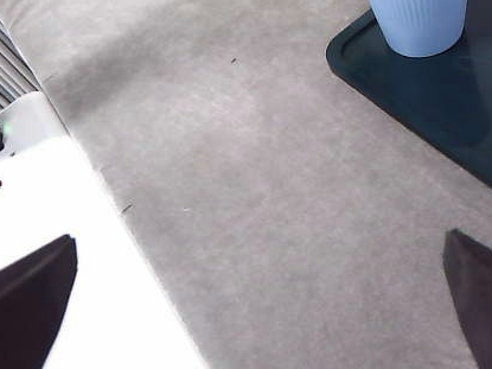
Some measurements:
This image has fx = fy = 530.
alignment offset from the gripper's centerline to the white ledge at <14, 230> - 0.20m to the left and 0.17m down
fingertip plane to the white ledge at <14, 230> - 0.27m
